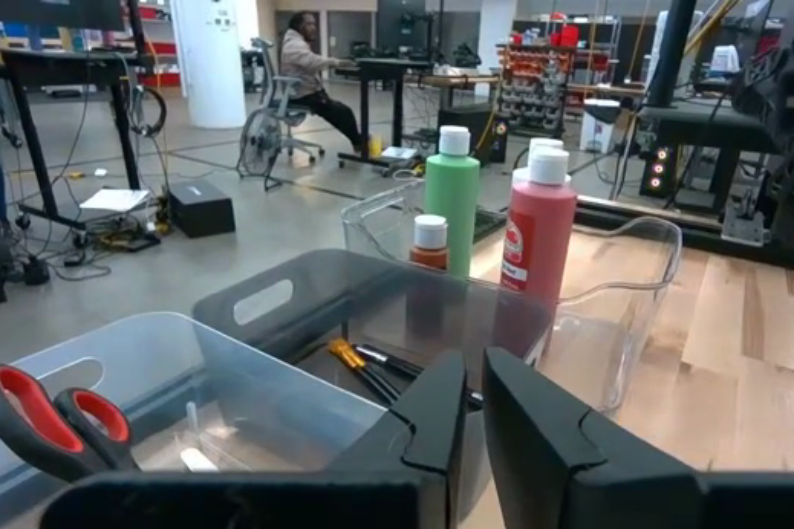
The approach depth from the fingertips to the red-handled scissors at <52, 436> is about 0.078 m.
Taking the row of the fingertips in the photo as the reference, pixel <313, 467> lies below it.
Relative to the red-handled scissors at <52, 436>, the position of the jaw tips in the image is higher.
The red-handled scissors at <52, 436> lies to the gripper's left.
